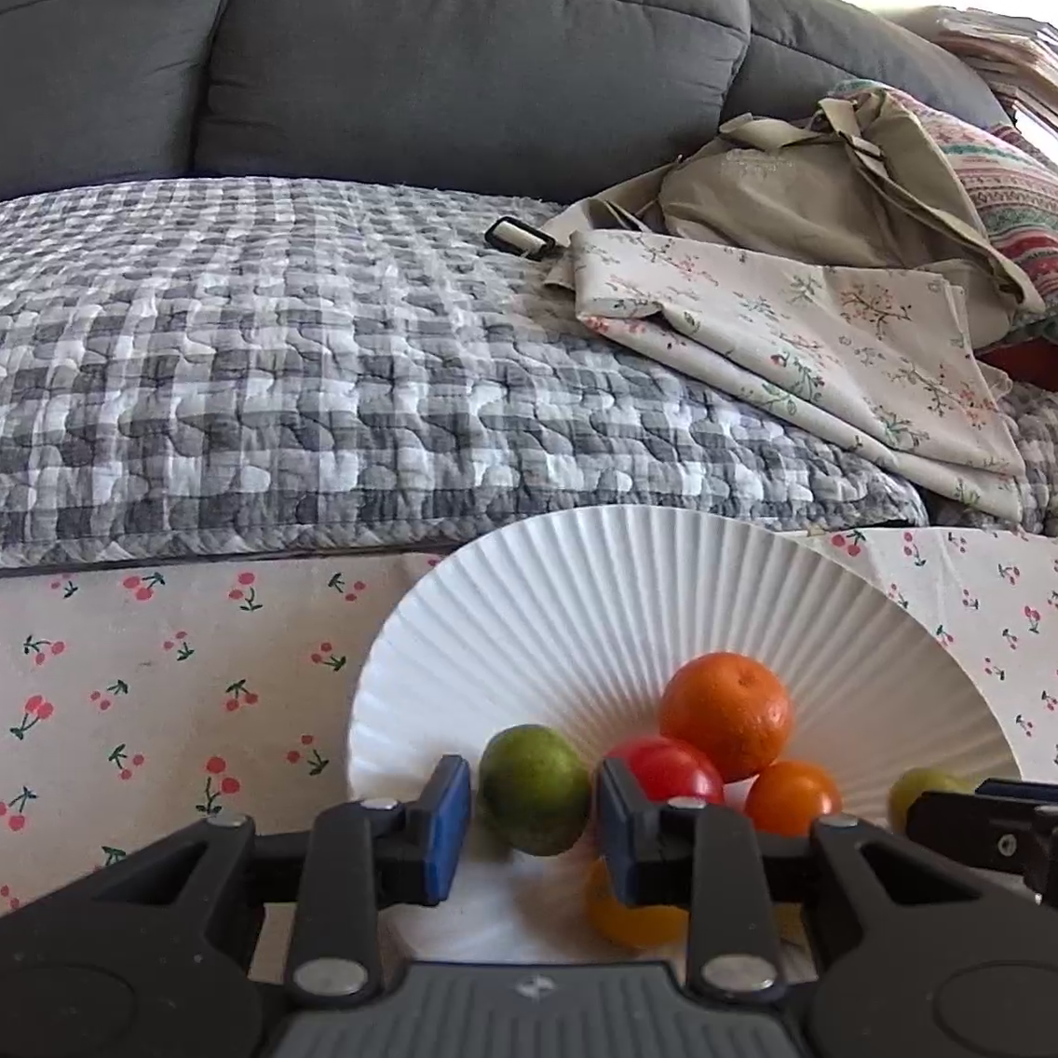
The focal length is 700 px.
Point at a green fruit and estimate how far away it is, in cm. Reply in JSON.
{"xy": [535, 779], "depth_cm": 14.9}
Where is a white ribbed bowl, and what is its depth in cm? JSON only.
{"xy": [561, 619], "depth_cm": 23.1}
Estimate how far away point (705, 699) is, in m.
0.201
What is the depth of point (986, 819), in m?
0.142
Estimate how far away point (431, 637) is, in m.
0.202
